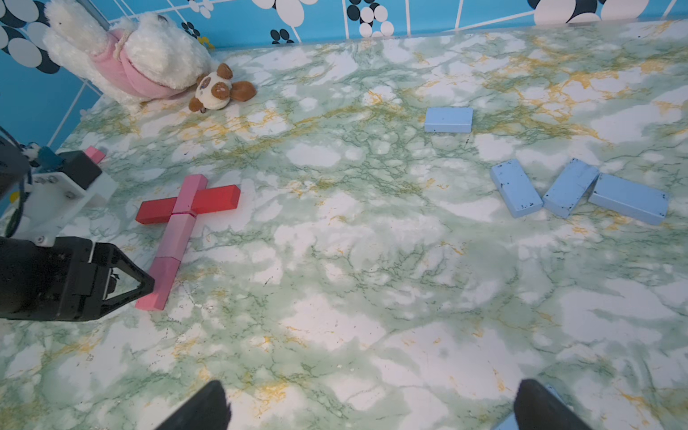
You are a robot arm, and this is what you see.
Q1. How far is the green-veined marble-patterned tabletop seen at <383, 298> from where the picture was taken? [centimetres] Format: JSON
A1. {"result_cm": 30.7}

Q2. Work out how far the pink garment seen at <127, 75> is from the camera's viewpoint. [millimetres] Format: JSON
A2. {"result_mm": 523}

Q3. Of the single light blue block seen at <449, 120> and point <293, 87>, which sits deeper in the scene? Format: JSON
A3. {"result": "point <293, 87>"}

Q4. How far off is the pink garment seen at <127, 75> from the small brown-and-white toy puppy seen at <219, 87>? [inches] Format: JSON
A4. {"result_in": 5.8}

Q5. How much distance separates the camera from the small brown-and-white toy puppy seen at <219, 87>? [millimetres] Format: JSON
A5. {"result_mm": 520}

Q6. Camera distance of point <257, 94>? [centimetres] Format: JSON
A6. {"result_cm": 54.3}

